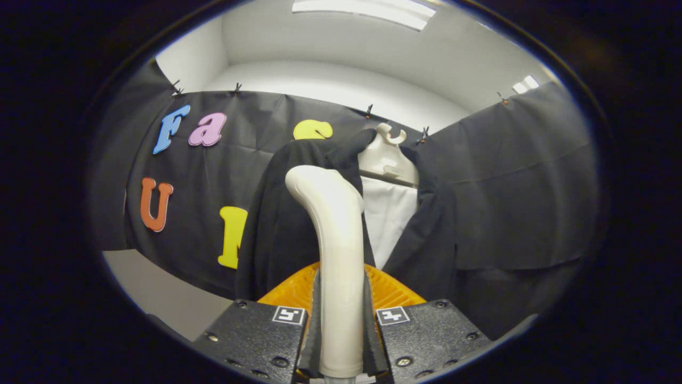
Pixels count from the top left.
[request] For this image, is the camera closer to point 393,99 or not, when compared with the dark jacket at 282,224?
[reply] nope
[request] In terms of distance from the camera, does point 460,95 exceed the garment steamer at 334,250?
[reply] yep
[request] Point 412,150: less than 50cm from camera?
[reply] yep
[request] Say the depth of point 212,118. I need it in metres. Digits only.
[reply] 0.599
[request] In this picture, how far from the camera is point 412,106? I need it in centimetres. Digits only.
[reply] 126.4
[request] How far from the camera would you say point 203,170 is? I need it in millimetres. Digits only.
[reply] 569
